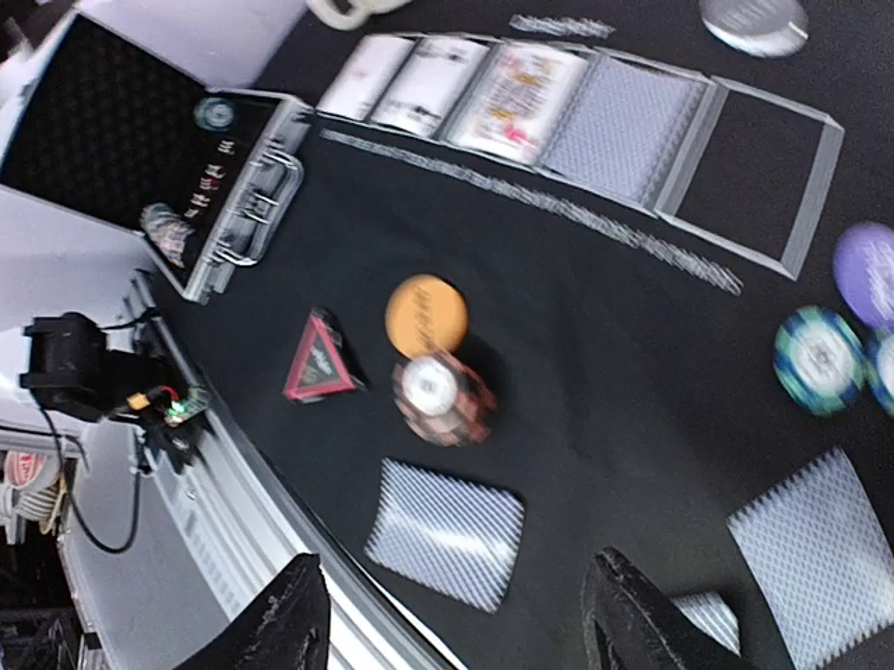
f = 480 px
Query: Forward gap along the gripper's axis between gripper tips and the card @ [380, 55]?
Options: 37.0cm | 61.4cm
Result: 37.0cm
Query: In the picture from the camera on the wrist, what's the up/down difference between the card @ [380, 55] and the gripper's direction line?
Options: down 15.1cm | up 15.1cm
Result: up 15.1cm
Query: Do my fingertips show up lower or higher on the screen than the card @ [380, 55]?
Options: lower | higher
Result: lower
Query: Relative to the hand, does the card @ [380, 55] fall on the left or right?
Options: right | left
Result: left
